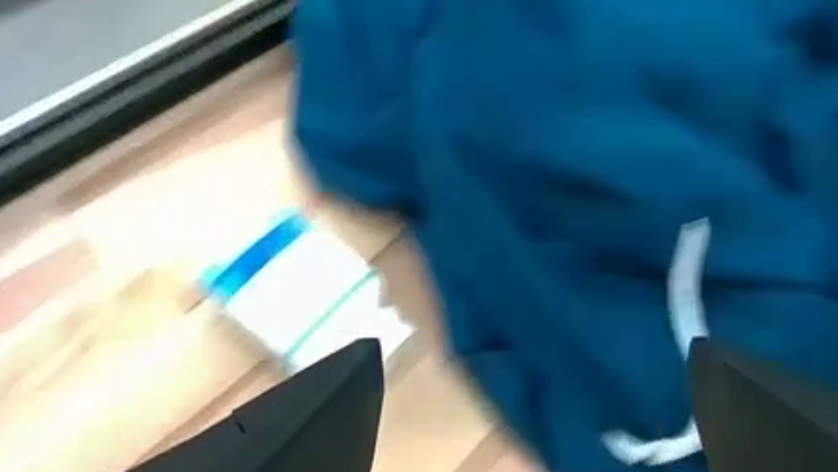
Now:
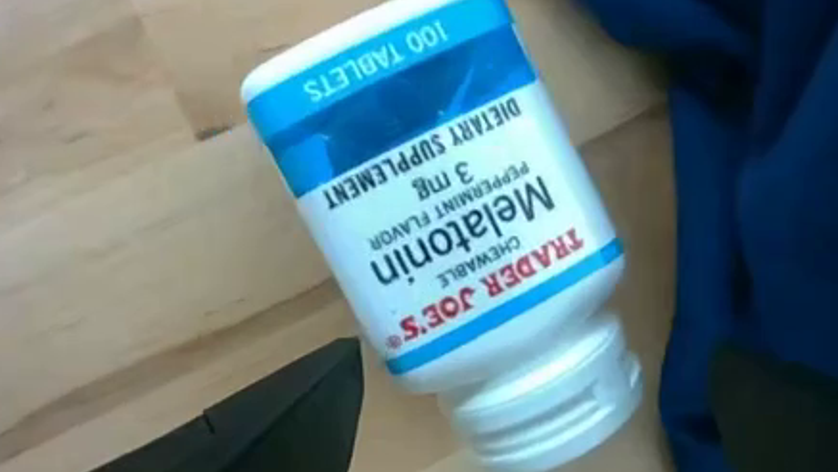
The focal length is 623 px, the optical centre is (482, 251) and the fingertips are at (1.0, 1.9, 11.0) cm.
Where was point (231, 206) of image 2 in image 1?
[208, 337]
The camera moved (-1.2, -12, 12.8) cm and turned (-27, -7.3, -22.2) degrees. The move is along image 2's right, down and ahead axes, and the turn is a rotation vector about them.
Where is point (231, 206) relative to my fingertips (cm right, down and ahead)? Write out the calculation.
In image 1: (208, 337)
Lens distortion: small
Corrected for the turn = (208, 337) rotated by (27, 7.3, 22.2) degrees = (325, -58)
Shift in y = -58 - 206 = -264 px
Pixels from centre = -58 - 251 = -309 px
Depth = (focal length * move down - pixels from centre * move ahead) / shift = (623 * (-12) - (-309) * 12.8) / (-264) = (-7476 - (-3955.2)) / (-264) = -3520.8 / (-264) = 13.3 cm
Right of the camera = (x - centre x) * depth / focal length = (231 - 482) * 13.3 / 623 = -5.4 cm
Down from the camera = (y - centre y) * depth / focal length = (206 - 251) * 13.3 / 623 = -1.0 cm
From the fingertips = (right, down, depth) - fingertips = (-5.4, -1.0, 13.3) - (1.0, 1.9, 11.0) = (-6.4, -2.9, 2.3) cm
Is that point where the fingertips would close? no
